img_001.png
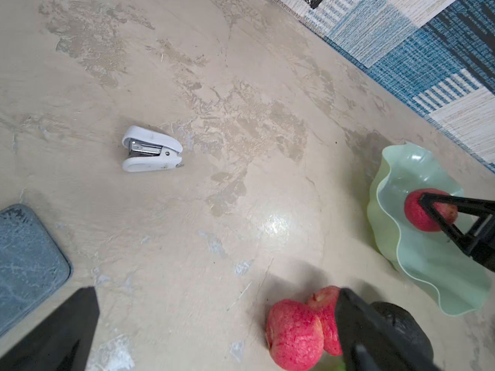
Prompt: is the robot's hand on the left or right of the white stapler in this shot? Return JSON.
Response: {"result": "right"}

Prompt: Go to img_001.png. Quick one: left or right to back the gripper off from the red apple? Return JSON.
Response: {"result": "left"}

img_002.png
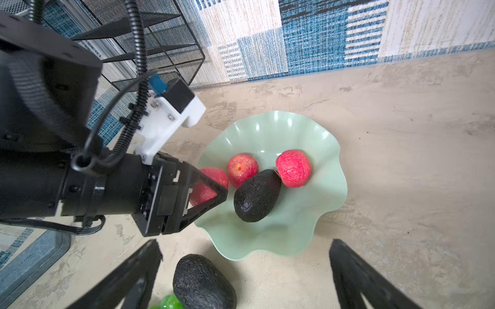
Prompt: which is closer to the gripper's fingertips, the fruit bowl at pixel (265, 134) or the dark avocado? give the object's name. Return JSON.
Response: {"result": "dark avocado"}

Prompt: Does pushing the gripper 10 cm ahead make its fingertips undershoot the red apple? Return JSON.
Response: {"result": true}

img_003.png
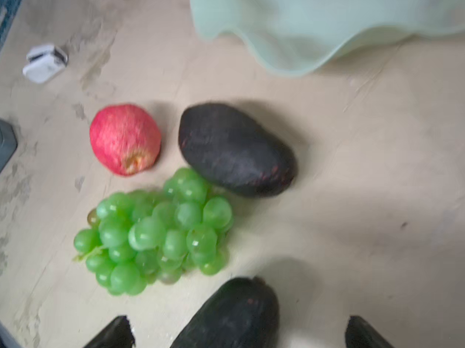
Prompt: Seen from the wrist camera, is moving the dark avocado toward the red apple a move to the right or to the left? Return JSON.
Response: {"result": "left"}

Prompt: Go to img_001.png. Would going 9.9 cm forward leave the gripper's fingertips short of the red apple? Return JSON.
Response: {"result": false}

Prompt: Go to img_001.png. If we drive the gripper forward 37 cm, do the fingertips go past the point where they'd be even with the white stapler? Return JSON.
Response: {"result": true}

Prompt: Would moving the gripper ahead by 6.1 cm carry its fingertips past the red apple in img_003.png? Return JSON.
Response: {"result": false}

